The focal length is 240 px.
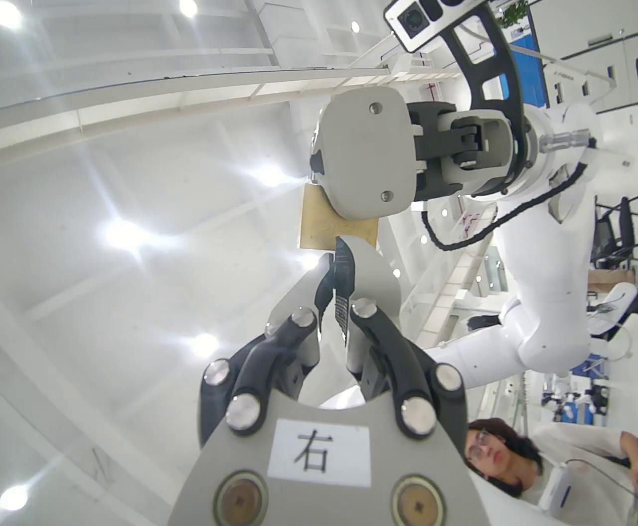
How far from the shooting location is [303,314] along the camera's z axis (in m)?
0.085

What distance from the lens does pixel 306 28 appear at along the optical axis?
399.7cm

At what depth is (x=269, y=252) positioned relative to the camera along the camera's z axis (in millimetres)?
3891

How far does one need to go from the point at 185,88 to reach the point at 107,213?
1.800 m

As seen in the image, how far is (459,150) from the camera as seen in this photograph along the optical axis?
11.2cm

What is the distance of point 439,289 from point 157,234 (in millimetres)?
5940

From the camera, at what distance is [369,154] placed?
110mm

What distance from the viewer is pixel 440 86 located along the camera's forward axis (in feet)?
19.244

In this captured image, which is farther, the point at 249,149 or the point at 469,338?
the point at 249,149

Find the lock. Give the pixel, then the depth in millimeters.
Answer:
(319, 219), 123 millimeters

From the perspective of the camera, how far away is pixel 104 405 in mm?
2823

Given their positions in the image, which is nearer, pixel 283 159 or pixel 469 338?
pixel 469 338

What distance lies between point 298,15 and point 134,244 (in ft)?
15.051

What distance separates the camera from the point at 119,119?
2719 millimetres

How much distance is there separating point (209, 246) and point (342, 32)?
4910 mm

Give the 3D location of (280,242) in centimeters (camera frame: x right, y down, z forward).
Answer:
(-69.5, -12.1, 399.0)

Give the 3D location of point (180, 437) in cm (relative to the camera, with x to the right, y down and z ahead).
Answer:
(-214.8, 284.5, 331.8)
